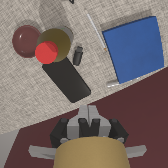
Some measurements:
gripper axis vs the plug: inside 30 millimeters?
yes
Along the gripper's pointing direction, would the pencil lie beyond a 400 millimeters advance?
no
I'm aiming for the phone: left or right from here? Tell me briefly.
The phone lies to the gripper's left.
You're looking through the wrist camera. How would you move to aim straight at the box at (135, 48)? Use a full sentence.
The in-plane displacement between the gripper axis and the box amounts to 124 millimeters to the right and 31 millimeters up.
